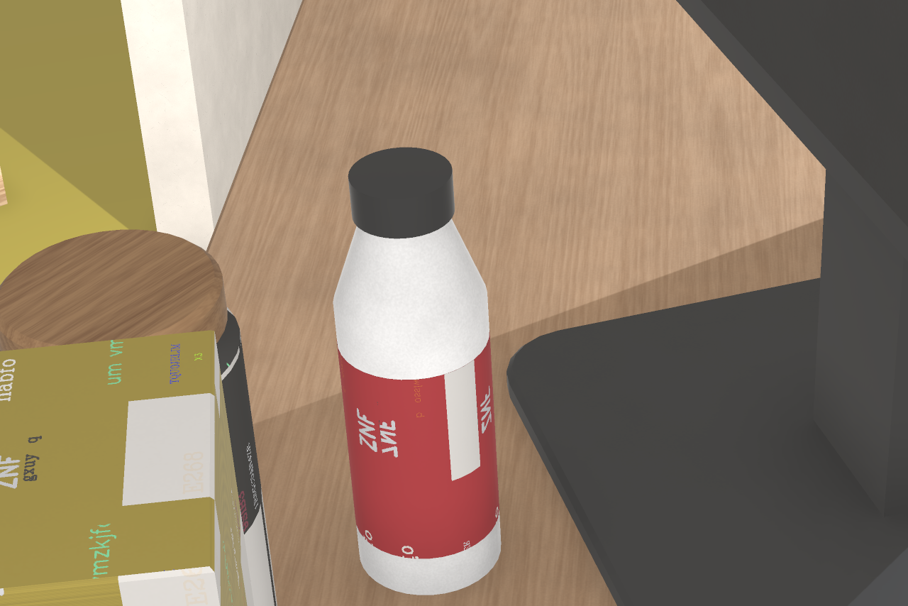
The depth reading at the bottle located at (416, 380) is 59.9 cm.
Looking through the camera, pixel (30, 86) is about 291.7 cm away.
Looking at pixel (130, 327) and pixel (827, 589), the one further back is pixel (827, 589).
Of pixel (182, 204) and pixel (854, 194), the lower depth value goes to pixel (854, 194).
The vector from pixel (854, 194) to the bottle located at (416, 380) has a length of 13.9 cm.
